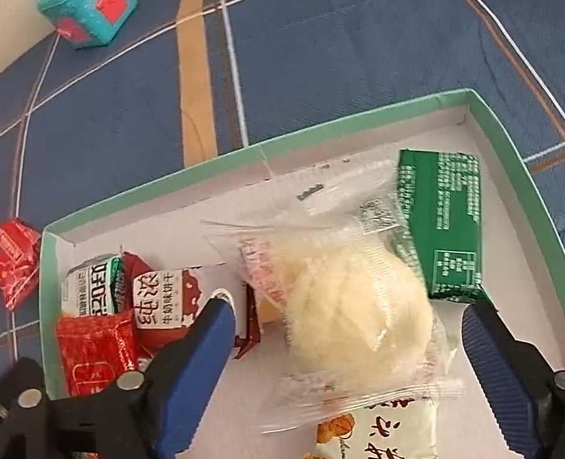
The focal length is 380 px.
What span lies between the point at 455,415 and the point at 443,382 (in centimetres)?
1.9

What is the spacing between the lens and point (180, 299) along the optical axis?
18.7 centimetres

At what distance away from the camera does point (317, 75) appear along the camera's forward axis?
0.243 meters

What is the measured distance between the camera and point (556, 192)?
17.3 cm

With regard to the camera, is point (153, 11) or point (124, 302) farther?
point (153, 11)

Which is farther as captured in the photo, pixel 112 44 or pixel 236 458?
pixel 112 44

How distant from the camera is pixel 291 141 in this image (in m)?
0.202

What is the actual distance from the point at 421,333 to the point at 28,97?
457 mm

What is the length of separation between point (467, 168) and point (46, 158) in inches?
13.36

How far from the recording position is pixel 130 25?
0.337 m

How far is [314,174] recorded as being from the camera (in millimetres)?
218

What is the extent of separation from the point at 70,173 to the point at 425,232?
0.275 meters

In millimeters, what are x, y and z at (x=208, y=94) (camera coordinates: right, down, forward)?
(-57, -98, 264)

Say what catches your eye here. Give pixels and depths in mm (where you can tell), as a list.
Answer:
- green packet (440, 223): 161 mm
- white packet (374, 458): 143 mm
- clear-wrapped bun (356, 310)

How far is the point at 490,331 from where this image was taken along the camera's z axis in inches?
3.37

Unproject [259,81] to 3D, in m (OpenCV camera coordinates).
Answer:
(-0.018, -0.104, 0.255)

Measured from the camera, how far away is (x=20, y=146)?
0.320 m

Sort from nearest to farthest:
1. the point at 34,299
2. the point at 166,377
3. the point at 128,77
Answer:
the point at 166,377
the point at 34,299
the point at 128,77
